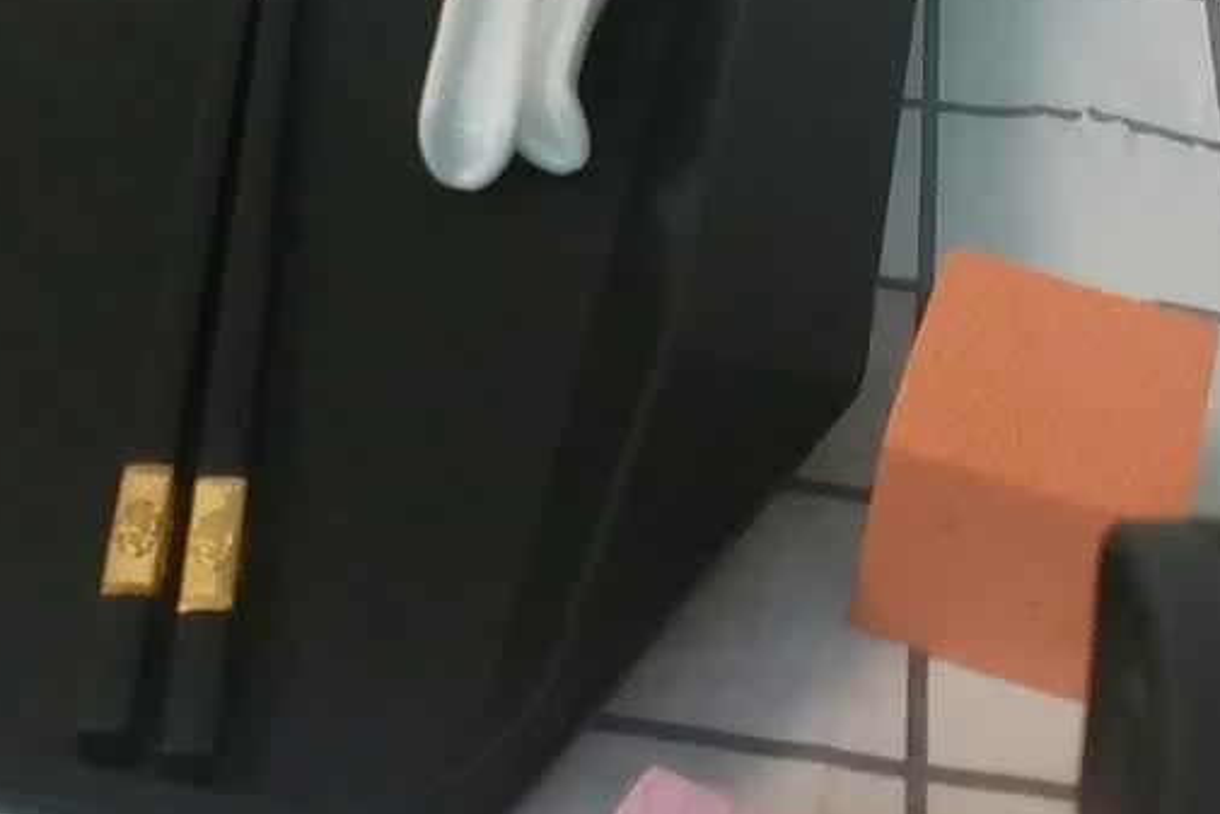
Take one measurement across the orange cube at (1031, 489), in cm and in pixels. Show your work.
Real size ≈ 5.3 cm
Opposite edges: (982, 671), (1087, 285)
Apparent size = √((1087 − 982)² + (671 − 285)²) = 400 px
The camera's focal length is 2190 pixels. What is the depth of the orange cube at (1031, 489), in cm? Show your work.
Distance from the camera = focal length × real size / apparent size = 2190 × 5.3 / 400 = 29.0 cm
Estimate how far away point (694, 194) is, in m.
0.314
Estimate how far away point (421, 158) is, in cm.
35.5
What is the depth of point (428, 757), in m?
0.274
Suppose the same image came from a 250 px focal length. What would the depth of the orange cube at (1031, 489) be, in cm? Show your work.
Distance from the camera = focal length × real size / apparent size = 250 × 5.3 / 400 = 3.3 cm
